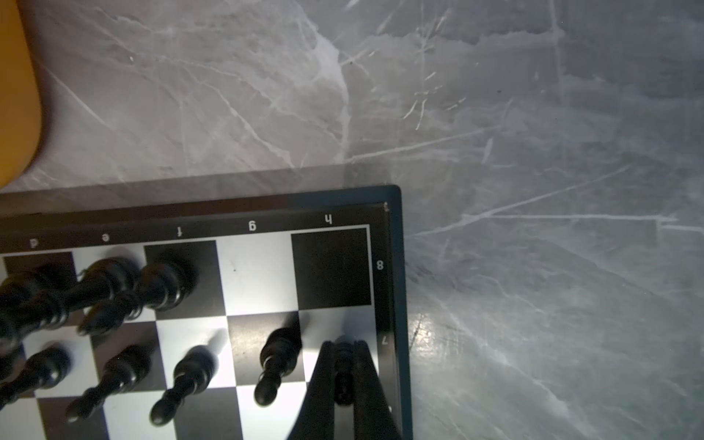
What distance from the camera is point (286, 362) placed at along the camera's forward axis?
0.337ft

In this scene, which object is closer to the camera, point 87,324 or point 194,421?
point 87,324

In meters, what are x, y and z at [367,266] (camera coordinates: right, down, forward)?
(0.010, 0.021, 0.104)

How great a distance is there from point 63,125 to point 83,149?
0.044 ft

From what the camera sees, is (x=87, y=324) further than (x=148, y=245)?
No

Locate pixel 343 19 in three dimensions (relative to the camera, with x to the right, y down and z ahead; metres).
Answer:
(0.000, -0.080, 0.110)

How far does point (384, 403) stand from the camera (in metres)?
0.07

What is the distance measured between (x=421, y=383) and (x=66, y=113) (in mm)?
212

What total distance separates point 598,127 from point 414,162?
0.275 feet

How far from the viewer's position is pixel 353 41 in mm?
110

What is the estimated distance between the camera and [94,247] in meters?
0.11

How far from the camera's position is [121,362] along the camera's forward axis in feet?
0.35

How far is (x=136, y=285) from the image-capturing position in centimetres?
10.3

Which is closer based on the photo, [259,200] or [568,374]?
[259,200]

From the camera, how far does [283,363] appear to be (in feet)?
0.33

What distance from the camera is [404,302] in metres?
0.11

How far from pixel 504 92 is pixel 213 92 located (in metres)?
0.13
